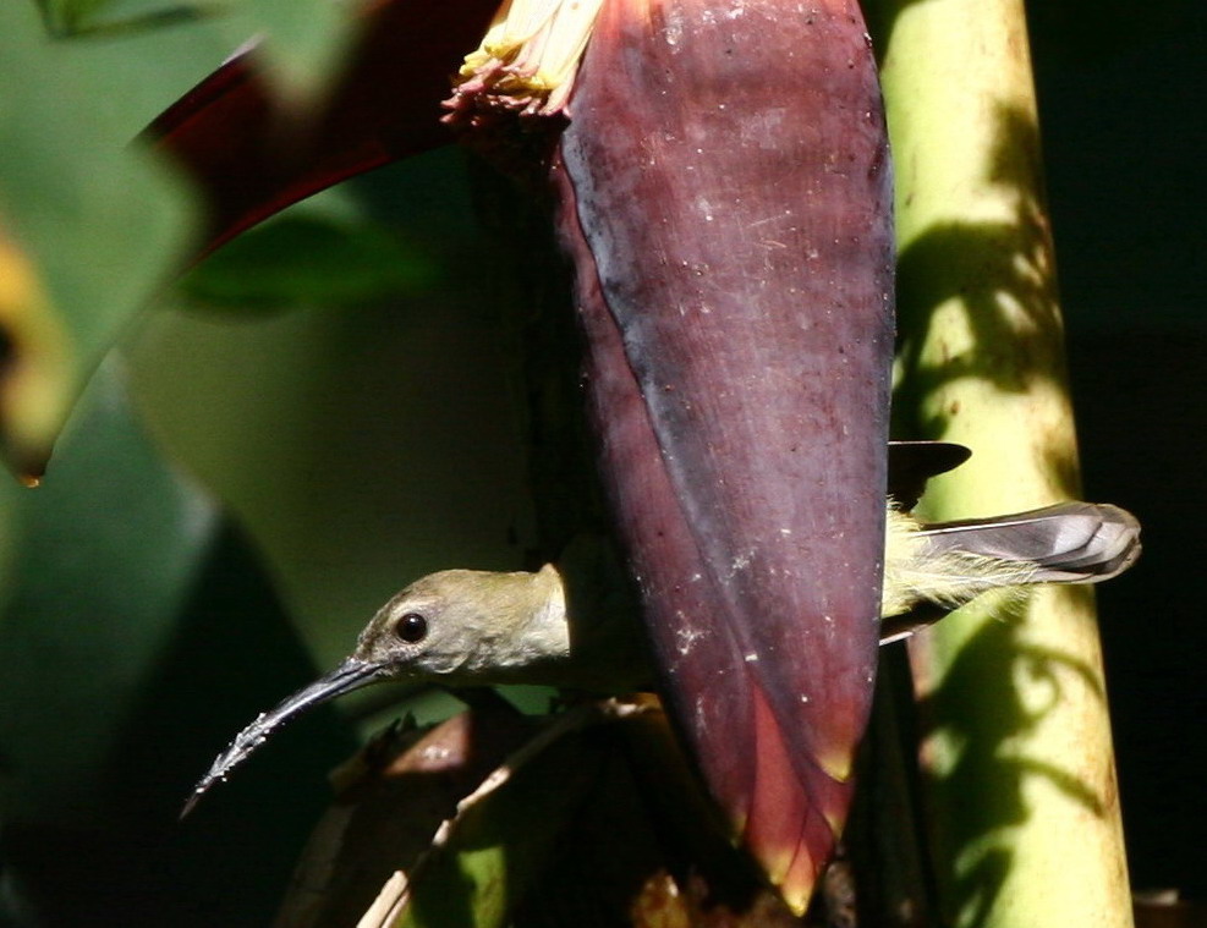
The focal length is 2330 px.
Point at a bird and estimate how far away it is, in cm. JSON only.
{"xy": [607, 619], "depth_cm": 30.3}
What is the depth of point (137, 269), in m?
0.177
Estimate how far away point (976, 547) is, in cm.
27.7
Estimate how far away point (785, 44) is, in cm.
23.9
